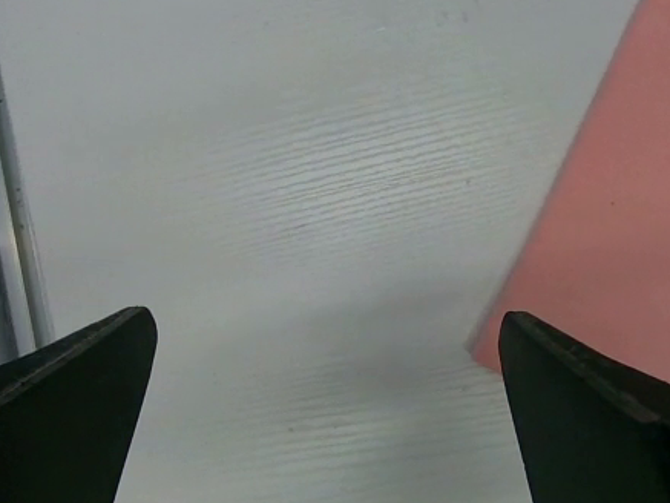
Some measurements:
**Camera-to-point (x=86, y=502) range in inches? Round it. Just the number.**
4

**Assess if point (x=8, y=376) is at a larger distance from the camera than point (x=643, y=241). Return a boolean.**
false

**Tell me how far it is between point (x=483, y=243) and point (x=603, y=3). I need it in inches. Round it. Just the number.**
5

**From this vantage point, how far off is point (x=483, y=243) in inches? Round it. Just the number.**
11

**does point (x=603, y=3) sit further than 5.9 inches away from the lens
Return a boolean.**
true

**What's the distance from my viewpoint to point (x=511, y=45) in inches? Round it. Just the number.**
11

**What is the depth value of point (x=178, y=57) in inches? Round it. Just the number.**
12

